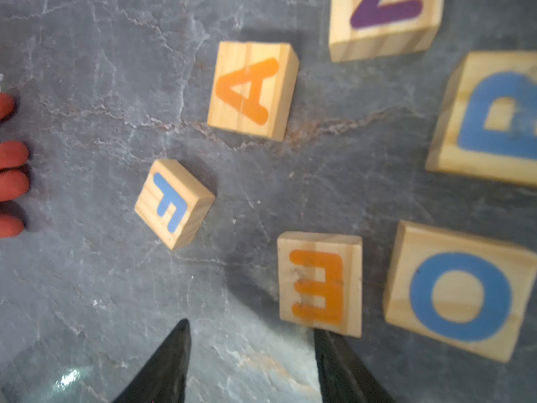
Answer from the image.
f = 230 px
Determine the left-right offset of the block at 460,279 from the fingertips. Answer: 5.9 centimeters to the right
